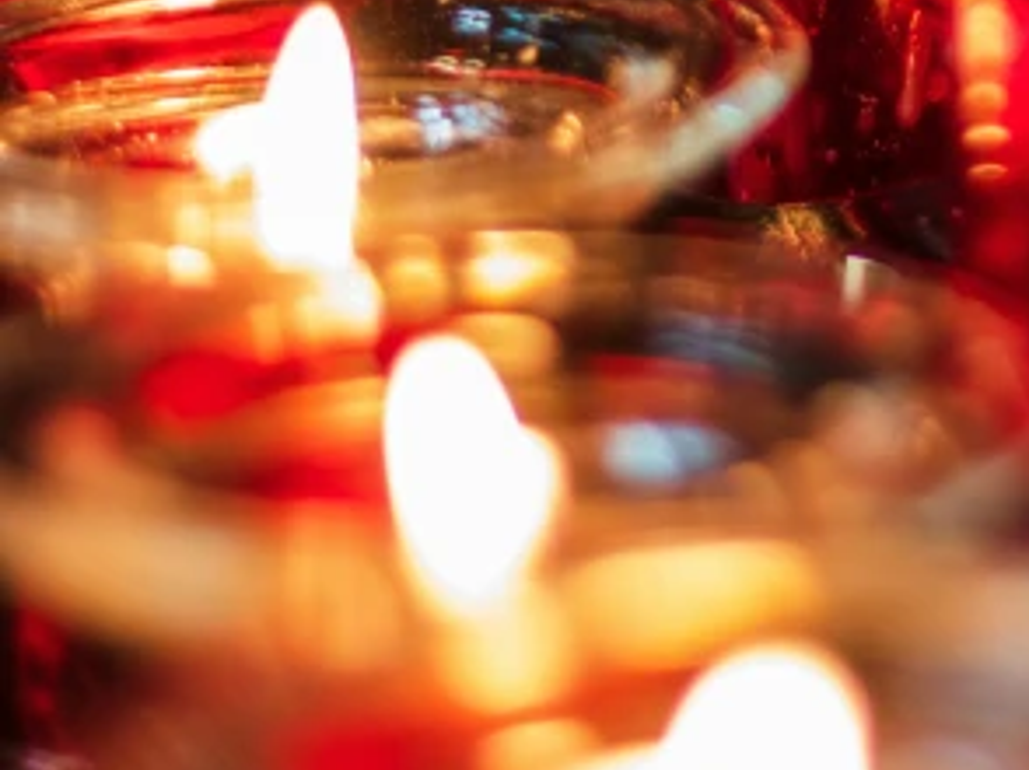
the candle flame at <463, 477> width, estimated (inches): 0.4
the candle flame at <463, 477> len (inches): 0.7
viewer distance to the candle flame at <463, 477> (inches): 15.8
